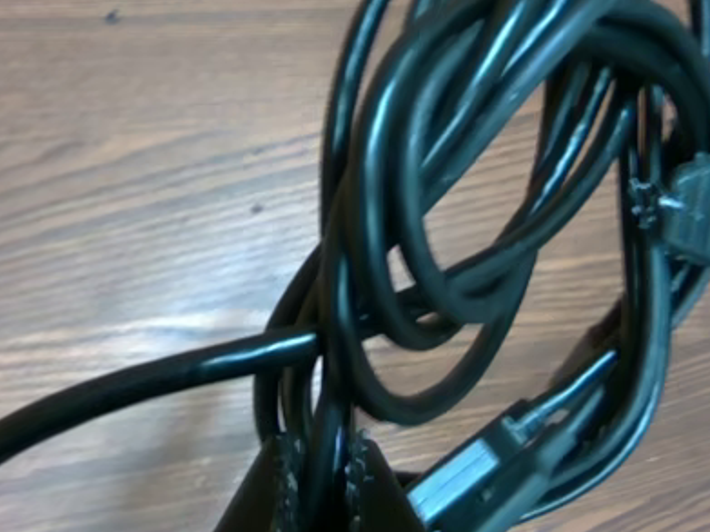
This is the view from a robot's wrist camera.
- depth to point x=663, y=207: 12 centimetres
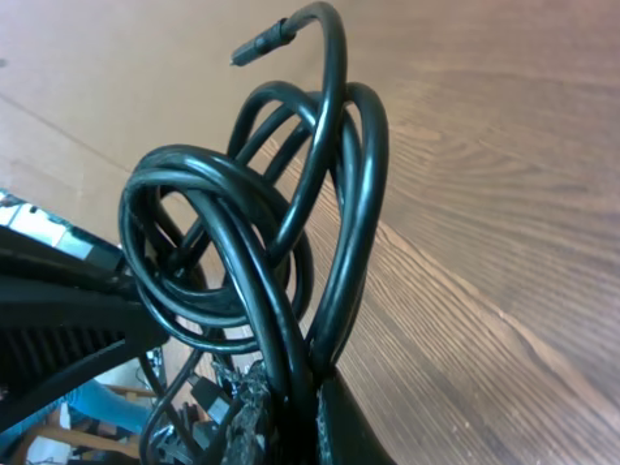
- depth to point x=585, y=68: 39 centimetres
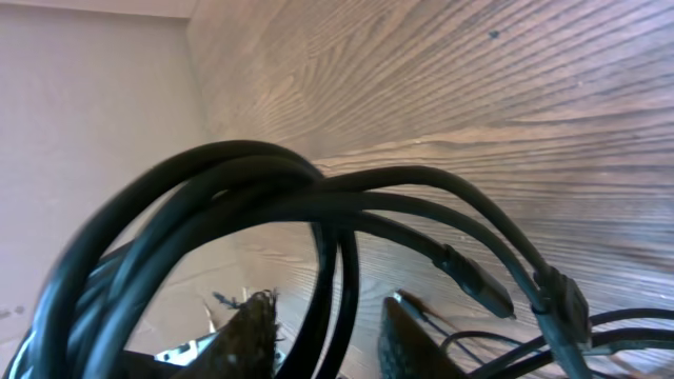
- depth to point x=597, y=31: 19 centimetres
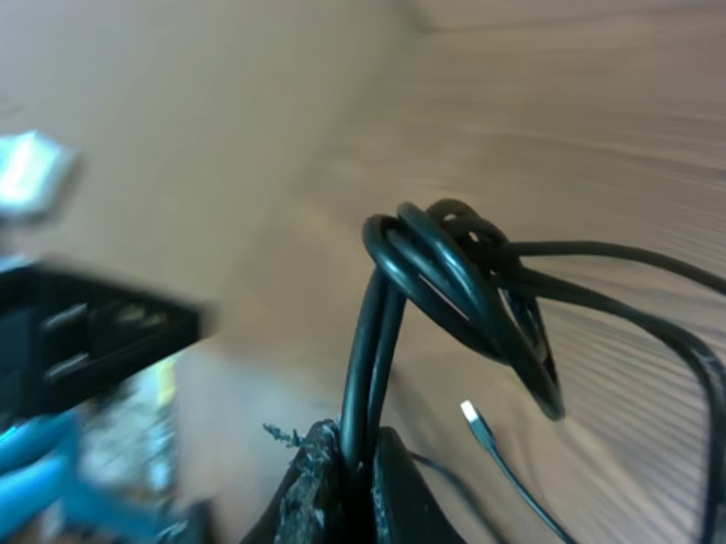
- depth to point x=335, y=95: 91 centimetres
